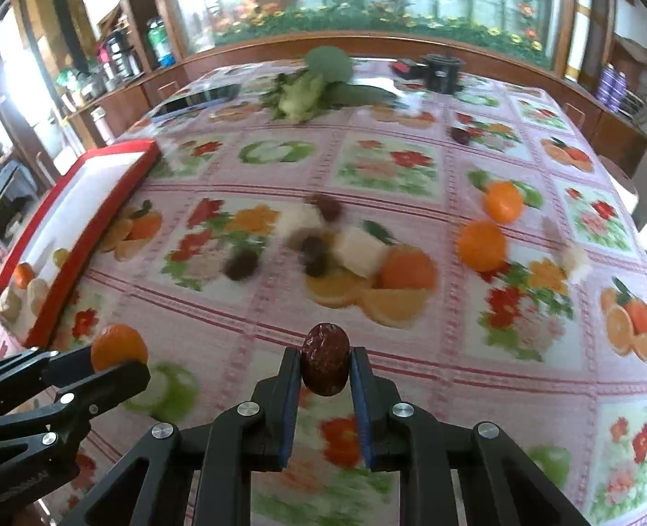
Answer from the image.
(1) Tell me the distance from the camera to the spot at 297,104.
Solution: Roughly 29.4 cm from the viewpoint.
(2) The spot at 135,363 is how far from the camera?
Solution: The depth is 11.1 cm.
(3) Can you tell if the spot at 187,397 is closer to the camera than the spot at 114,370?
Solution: No
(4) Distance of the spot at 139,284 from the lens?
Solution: That's 19.9 cm.
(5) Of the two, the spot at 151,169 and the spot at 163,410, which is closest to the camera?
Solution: The spot at 163,410 is closer.
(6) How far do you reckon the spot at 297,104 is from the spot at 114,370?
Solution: Around 31.2 cm, point to point.
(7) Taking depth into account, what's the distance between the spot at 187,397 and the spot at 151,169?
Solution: Estimated: 30.0 cm.
